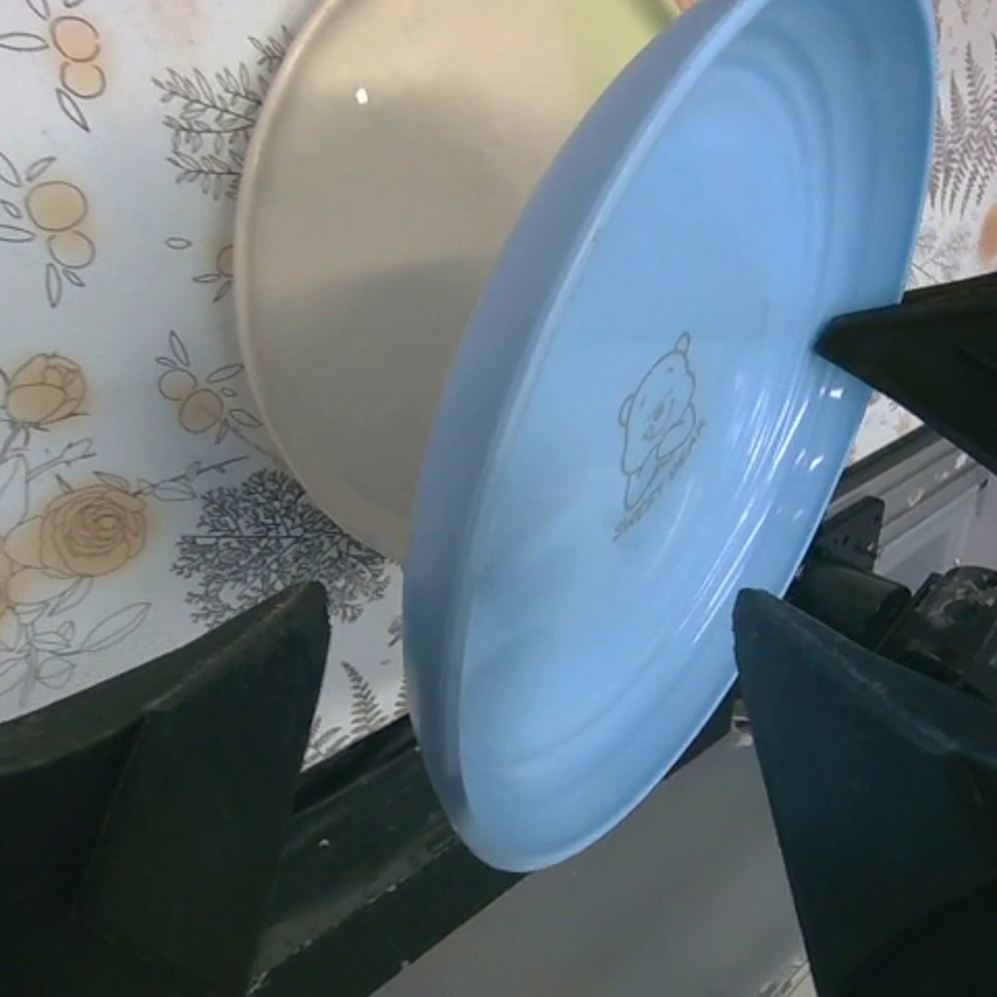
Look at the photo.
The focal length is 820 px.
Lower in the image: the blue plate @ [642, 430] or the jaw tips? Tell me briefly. The jaw tips are lower in the image.
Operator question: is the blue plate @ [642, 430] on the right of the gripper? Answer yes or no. Yes
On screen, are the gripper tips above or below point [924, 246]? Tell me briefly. The gripper tips appear below point [924, 246] in the picture.
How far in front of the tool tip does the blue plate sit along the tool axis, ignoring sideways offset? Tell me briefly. Looks like 0.053 m.
